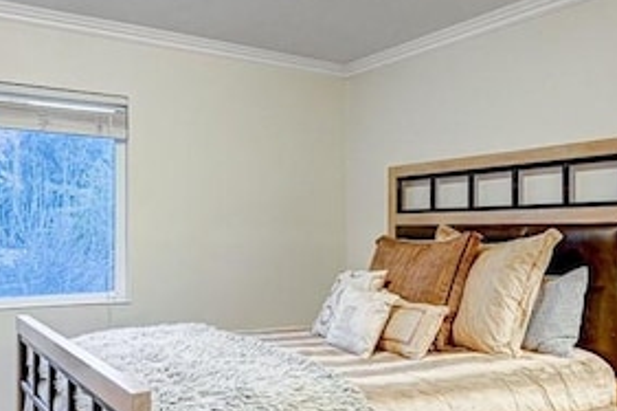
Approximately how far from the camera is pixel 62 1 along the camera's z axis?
11.0 feet

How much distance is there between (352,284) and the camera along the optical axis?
3.17 metres

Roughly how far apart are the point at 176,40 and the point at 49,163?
1.04 metres

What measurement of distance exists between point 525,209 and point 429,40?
1.25m

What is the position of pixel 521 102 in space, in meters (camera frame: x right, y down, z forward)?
(1.11, -0.54, 3.42)

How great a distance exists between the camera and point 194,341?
8.65ft

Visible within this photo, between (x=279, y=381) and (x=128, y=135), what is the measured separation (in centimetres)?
220

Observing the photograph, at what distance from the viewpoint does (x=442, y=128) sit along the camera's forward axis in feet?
12.8

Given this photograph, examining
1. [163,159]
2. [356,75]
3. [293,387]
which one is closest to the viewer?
[293,387]

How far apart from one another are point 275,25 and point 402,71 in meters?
0.93

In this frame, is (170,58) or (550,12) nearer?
(550,12)

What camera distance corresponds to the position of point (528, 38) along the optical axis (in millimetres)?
3398

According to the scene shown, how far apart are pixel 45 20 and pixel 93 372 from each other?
2.38m

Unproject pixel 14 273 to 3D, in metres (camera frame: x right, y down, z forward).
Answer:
(-1.58, 0.37, 3.53)

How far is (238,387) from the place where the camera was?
6.37ft

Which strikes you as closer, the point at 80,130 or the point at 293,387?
the point at 293,387

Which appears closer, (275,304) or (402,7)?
(402,7)

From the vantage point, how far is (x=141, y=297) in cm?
380

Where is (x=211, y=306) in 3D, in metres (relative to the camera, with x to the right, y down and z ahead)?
(-0.60, 0.63, 4.07)

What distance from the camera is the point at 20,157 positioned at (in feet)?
11.7

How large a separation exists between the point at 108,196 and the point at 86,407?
2046mm

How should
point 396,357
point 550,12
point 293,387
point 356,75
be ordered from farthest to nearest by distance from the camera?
point 356,75 → point 550,12 → point 396,357 → point 293,387

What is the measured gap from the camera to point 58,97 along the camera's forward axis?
360 cm
